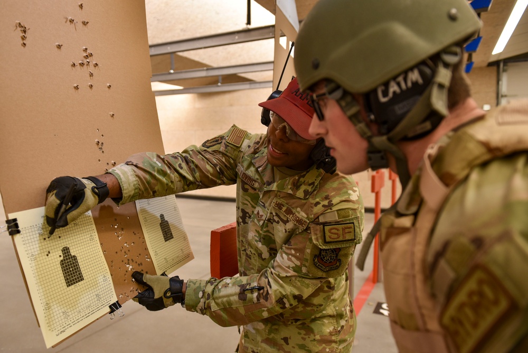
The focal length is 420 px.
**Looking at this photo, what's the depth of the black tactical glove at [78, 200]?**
Approx. 84.7 cm

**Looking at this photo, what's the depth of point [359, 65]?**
Approx. 60.9 cm

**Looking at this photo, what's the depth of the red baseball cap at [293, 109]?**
Approx. 97.2 cm

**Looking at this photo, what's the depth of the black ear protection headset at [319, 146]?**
Approx. 95.8 cm

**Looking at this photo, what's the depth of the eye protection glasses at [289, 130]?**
Approx. 97.4 cm

